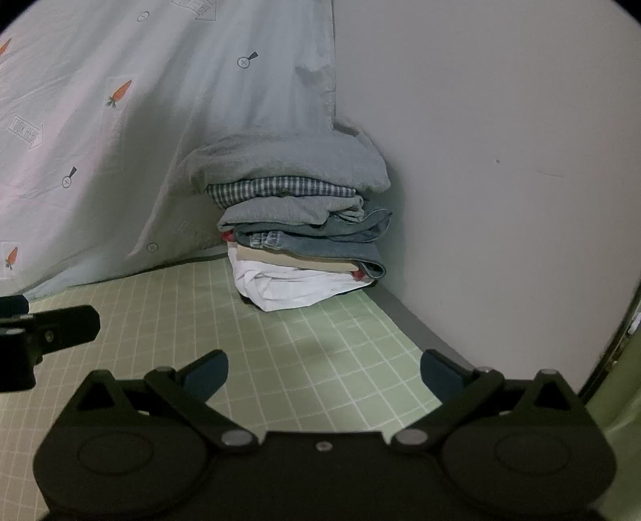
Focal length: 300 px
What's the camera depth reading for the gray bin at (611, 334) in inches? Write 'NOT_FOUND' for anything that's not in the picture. NOT_FOUND
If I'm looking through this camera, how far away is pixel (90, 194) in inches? 18.8 inches
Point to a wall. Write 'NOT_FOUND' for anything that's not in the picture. (500, 160)
